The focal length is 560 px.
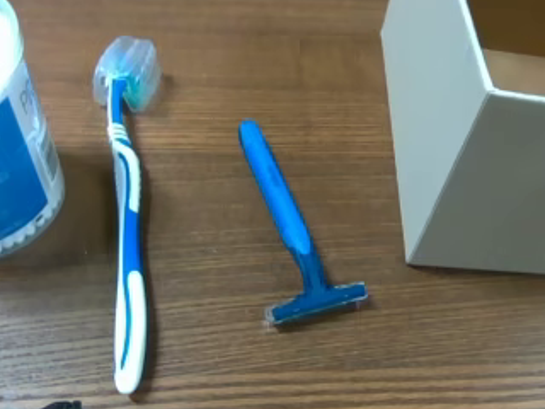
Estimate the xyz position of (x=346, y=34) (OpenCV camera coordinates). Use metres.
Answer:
(0.050, -0.110, 0.363)

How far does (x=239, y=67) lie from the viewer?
0.334 meters

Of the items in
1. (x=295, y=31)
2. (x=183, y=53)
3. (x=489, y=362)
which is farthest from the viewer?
(x=295, y=31)

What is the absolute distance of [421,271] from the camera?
250mm

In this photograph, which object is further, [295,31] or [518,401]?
[295,31]

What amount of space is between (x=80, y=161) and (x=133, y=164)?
0.104 ft

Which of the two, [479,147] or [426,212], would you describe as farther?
[426,212]

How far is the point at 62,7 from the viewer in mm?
357

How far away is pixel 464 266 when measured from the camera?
25.1 cm

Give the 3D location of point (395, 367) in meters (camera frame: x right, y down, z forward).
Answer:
(0.051, 0.067, 0.220)

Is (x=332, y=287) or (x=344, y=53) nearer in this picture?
(x=332, y=287)

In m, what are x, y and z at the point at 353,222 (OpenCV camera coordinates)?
(0.040, 0.009, 0.266)

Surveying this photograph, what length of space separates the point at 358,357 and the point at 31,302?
0.432ft

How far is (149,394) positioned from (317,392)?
0.206 feet

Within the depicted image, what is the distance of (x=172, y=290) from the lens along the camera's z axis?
0.780ft

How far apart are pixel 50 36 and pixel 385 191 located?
0.690 feet

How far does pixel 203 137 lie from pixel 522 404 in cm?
19.8

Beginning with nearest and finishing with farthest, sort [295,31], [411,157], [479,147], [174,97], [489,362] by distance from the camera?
[479,147] < [489,362] < [411,157] < [174,97] < [295,31]

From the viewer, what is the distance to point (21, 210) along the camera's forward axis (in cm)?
23.4

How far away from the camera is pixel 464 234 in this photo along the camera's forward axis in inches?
9.29

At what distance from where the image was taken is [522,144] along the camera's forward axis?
0.193m

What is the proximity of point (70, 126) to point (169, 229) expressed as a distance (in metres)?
0.081

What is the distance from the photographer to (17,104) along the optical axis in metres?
0.210
